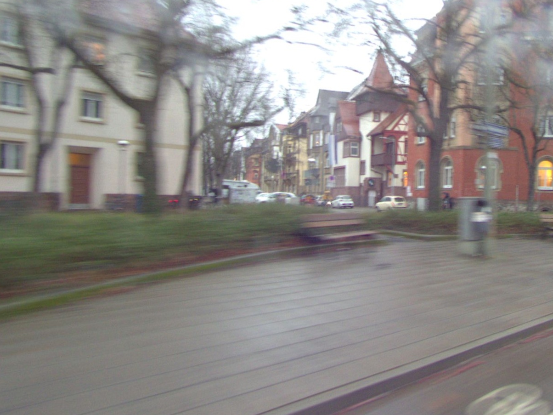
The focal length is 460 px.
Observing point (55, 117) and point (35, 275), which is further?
point (55, 117)

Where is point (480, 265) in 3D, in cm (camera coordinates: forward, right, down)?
(849, 397, 109)

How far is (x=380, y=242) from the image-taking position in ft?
37.1

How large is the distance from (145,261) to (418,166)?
3824cm

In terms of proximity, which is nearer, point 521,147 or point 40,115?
point 40,115

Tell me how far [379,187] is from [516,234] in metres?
43.2

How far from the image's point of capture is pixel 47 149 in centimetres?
2177

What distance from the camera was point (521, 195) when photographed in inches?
1325

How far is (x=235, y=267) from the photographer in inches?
300

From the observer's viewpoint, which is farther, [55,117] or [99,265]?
[55,117]

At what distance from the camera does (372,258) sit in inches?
351

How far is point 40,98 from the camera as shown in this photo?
24.8m

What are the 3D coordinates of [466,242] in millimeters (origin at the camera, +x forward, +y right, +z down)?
(10215, 4431, 792)

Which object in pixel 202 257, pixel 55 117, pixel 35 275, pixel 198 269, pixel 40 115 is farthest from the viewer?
pixel 40 115

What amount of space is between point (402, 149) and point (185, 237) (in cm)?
4925

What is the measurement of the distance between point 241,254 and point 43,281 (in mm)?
3312

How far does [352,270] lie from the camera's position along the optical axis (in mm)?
7643

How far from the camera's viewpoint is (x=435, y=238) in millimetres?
12732

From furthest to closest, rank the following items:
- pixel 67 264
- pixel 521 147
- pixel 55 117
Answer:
pixel 521 147 > pixel 55 117 > pixel 67 264

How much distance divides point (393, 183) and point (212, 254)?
159 ft

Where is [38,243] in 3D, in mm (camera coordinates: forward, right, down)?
(5963, -2870, 418)

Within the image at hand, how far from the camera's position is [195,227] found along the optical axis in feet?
25.8

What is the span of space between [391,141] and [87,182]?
3757 cm
